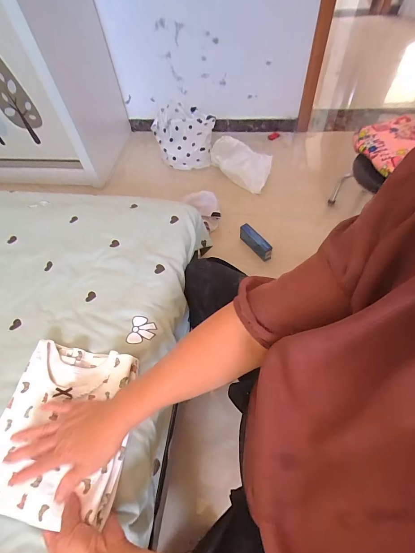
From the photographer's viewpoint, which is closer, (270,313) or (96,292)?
(270,313)

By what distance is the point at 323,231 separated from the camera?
4.145 ft

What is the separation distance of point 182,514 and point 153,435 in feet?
1.52

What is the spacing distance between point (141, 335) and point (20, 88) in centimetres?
148.5

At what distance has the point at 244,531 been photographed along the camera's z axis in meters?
0.40

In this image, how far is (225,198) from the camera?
167.7cm

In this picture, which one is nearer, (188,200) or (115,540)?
(115,540)

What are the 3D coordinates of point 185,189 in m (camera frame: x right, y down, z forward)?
(-0.141, -0.551, 1.754)

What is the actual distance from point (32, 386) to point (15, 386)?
0.05m

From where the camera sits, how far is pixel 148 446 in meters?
0.47

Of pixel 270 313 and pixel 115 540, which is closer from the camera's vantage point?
pixel 270 313

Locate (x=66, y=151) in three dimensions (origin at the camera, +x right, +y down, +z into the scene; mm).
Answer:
(-776, -687, 1521)

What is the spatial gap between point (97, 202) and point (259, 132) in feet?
4.51

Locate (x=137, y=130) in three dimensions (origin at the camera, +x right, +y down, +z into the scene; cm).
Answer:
(-53.0, -110.6, 208.8)

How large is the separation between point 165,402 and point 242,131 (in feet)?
6.05

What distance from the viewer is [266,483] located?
23.4cm

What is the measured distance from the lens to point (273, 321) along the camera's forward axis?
0.992 ft

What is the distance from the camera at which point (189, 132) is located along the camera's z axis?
1.60m

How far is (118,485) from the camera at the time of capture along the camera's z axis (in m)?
0.41

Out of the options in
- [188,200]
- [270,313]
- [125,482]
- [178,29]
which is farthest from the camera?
[178,29]

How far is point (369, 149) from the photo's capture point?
1059 mm

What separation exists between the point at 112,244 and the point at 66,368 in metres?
0.31

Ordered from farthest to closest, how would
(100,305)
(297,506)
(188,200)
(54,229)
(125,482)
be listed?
(188,200), (54,229), (100,305), (125,482), (297,506)
